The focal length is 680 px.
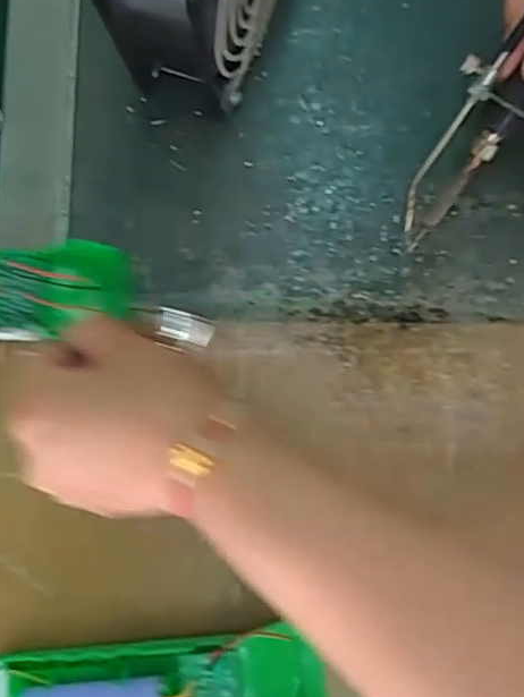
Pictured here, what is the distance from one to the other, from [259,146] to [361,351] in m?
0.128

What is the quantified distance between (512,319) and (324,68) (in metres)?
0.175

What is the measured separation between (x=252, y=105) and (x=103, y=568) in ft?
0.852

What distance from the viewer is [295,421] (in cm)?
36.4

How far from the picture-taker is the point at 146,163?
36.9cm

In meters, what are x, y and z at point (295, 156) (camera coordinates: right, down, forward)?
(0.019, -0.110, 0.372)

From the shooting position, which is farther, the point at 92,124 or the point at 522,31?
the point at 92,124

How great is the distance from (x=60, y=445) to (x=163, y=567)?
12.6 cm

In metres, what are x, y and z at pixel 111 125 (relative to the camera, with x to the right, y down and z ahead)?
(-0.084, -0.126, 0.364)

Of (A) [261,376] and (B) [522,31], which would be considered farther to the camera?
(A) [261,376]

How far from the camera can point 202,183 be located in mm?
371

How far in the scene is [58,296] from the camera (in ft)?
1.053

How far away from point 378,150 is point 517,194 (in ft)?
0.266

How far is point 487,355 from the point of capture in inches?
14.33

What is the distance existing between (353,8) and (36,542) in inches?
13.41

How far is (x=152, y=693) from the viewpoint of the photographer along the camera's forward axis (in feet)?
1.108

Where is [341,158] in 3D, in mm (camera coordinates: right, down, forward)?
(46, -109, 372)

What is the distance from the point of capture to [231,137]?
0.371m

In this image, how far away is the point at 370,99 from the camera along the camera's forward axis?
372 mm

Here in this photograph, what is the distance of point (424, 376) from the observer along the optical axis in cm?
36.4

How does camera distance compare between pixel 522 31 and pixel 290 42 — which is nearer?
pixel 522 31
